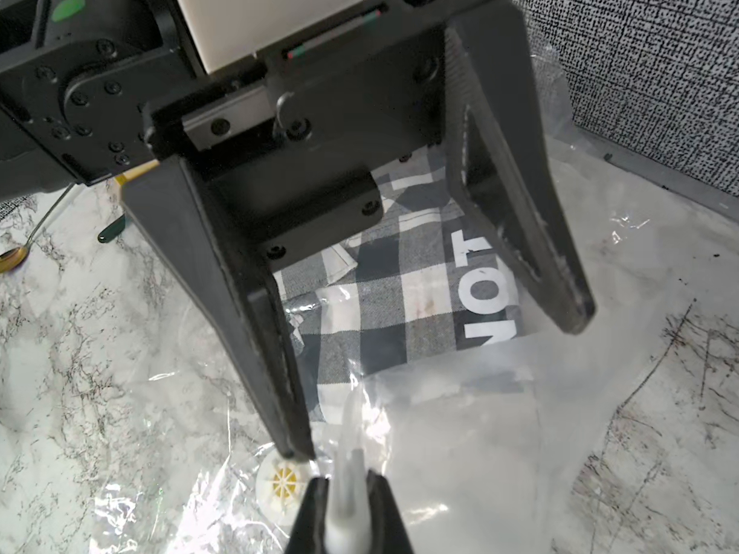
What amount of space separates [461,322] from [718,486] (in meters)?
0.186

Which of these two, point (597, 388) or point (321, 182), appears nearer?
point (321, 182)

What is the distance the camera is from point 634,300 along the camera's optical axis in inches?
13.29

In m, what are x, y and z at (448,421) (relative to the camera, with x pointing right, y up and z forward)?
(0.062, -0.107, 0.328)

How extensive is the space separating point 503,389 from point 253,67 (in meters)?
0.294

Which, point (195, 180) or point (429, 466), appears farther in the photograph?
point (429, 466)

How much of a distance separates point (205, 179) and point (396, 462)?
0.272 m

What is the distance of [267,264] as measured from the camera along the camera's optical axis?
13.9 centimetres

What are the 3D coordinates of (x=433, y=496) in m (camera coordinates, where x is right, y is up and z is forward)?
(0.047, -0.153, 0.308)

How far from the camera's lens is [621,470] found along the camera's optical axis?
0.291 metres

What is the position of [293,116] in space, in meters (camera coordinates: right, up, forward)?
(-0.021, 0.040, 0.108)

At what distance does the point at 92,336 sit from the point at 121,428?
120 millimetres

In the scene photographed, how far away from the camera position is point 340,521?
0.076 meters

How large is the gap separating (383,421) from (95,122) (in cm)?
27.4

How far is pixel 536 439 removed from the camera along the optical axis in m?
0.310

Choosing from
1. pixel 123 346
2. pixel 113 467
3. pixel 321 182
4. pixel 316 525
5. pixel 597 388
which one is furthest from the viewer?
pixel 123 346

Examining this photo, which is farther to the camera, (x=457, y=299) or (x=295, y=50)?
(x=457, y=299)

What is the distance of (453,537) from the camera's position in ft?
0.965

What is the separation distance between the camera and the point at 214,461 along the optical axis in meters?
0.355

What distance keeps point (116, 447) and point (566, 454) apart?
396 mm

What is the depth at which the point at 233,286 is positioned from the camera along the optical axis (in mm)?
101

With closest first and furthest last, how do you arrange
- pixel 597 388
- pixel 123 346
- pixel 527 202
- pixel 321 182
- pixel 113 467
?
pixel 527 202
pixel 321 182
pixel 597 388
pixel 113 467
pixel 123 346

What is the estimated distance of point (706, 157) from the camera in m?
0.376
